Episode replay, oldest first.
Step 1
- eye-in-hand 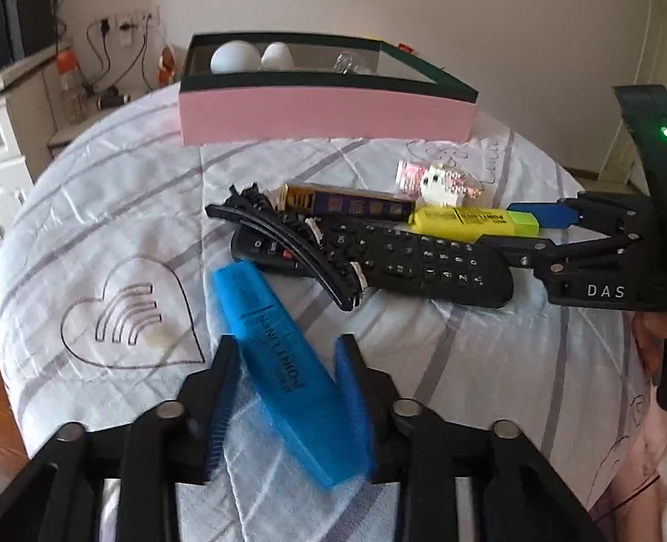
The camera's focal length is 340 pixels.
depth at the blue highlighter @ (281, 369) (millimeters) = 113
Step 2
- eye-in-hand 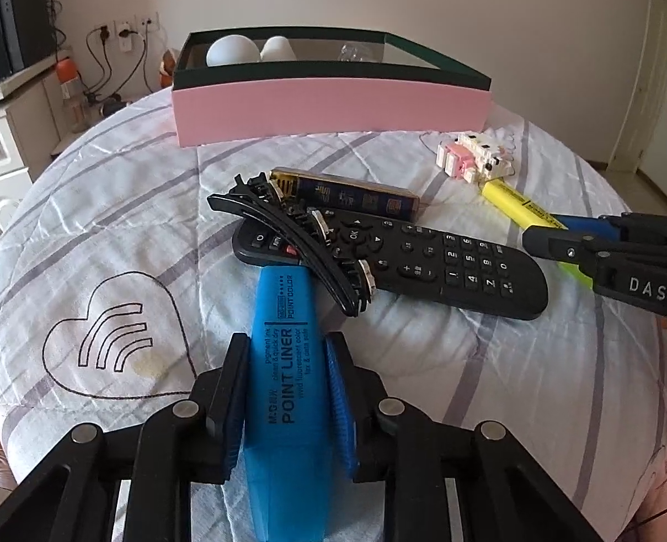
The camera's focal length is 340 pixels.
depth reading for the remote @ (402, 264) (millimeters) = 138
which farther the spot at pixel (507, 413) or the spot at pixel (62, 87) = spot at pixel (62, 87)
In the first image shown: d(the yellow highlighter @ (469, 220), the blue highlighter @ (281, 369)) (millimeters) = 146
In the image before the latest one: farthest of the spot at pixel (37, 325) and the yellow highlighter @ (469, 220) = yellow highlighter @ (469, 220)
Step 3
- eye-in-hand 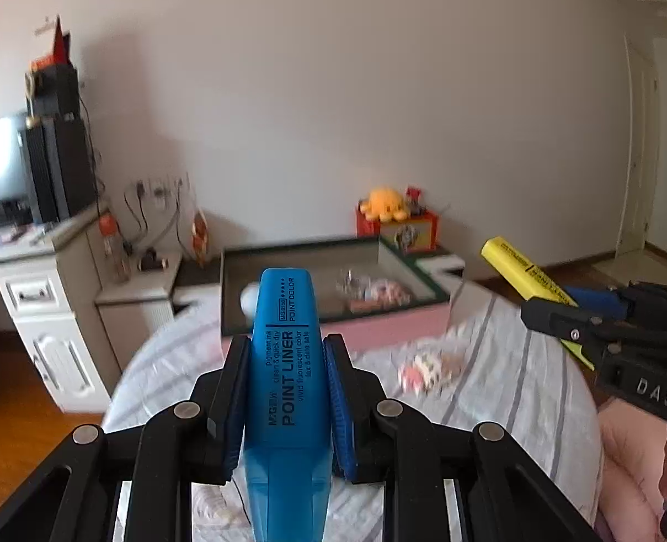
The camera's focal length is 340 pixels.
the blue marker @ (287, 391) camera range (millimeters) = 94
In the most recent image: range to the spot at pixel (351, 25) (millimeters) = 1191
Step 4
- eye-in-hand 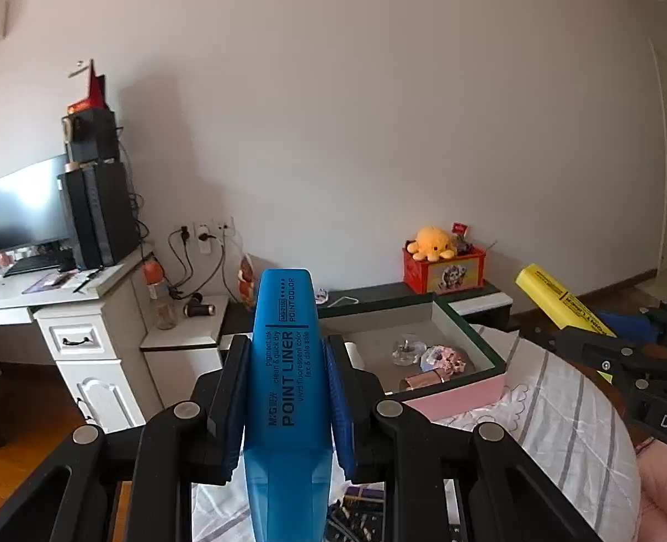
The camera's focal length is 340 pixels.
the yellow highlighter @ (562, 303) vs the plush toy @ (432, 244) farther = plush toy
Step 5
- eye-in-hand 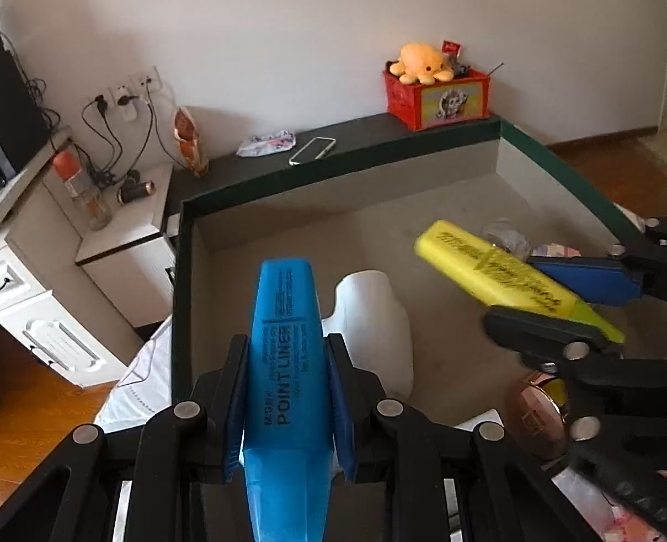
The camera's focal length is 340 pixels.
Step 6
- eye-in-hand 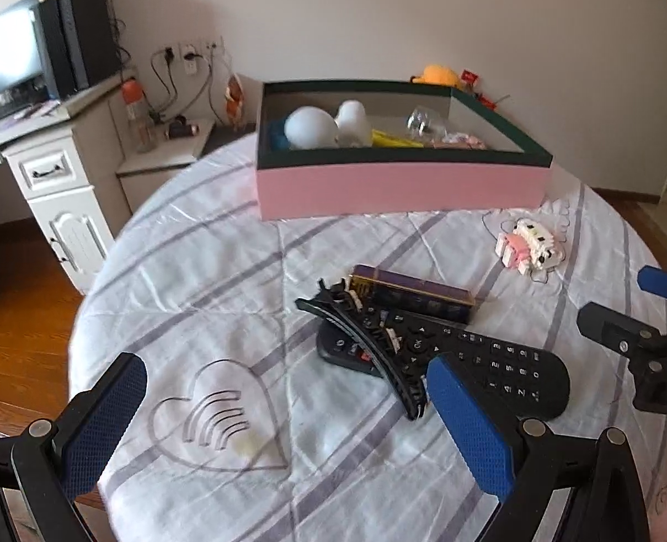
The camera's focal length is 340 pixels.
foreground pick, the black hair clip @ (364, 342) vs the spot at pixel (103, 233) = black hair clip @ (364, 342)
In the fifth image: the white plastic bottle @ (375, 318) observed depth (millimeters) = 143
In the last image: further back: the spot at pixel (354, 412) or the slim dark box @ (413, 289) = slim dark box @ (413, 289)
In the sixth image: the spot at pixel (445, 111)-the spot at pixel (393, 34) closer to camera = spot at pixel (445, 111)
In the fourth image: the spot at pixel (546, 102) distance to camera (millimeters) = 1418
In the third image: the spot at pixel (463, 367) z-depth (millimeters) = 364
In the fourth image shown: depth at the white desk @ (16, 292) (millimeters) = 809
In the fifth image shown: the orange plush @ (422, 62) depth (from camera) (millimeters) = 858
